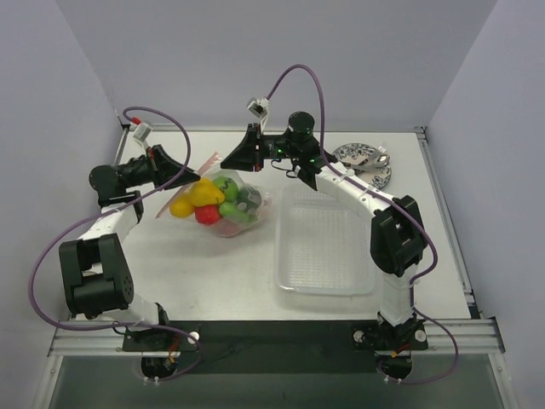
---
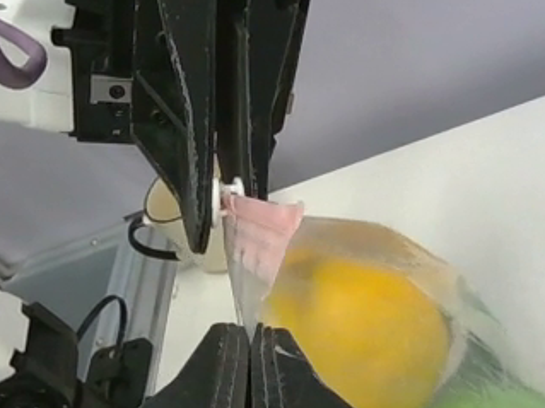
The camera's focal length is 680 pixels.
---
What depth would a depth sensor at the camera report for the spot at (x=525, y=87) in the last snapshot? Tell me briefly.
About 64.2 cm.

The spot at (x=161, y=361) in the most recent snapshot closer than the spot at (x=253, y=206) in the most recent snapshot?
no

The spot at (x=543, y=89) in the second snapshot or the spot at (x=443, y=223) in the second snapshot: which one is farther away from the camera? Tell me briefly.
The spot at (x=543, y=89) in the second snapshot, by depth.

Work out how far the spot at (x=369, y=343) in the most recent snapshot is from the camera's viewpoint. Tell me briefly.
Roughly 23.1 cm from the viewpoint.

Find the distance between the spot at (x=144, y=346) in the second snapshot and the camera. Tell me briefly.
Depth: 62.5 cm.

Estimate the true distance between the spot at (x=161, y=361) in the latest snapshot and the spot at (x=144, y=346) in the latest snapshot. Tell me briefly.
That's roughly 2.6 cm.

